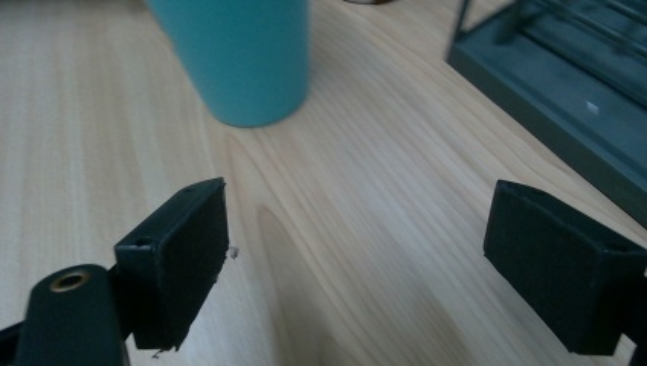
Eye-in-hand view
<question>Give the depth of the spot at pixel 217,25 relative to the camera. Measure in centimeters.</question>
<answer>12.4 centimeters.</answer>
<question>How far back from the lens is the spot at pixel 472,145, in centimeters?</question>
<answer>16.2 centimeters.</answer>
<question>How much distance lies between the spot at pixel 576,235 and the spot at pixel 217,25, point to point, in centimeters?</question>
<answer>12.8 centimeters.</answer>
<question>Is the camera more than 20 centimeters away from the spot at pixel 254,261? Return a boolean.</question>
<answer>False</answer>
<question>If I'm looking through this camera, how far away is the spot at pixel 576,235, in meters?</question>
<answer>0.065 meters.</answer>
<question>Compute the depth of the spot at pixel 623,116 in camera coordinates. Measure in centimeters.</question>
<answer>14.1 centimeters.</answer>
